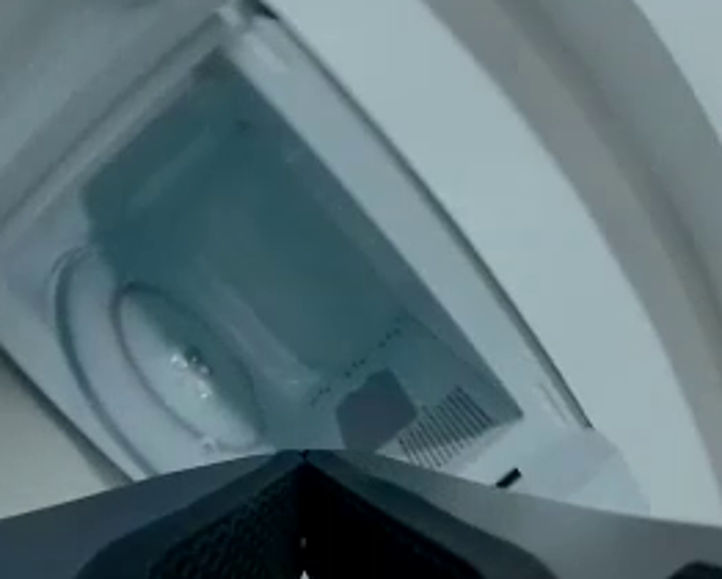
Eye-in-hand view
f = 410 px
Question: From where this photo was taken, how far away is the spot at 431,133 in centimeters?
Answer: The image puts the spot at 431,133 at a depth of 57.2 centimeters.

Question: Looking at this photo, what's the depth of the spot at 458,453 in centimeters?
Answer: Relative to the camera, the spot at 458,453 sits at a depth of 27.2 centimeters.

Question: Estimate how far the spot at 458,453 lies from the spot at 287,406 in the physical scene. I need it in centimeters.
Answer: A straight line from the spot at 287,406 to the spot at 458,453 would be 23.2 centimeters long.

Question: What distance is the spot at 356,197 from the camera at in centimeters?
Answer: The spot at 356,197 sits 21.1 centimeters from the camera.

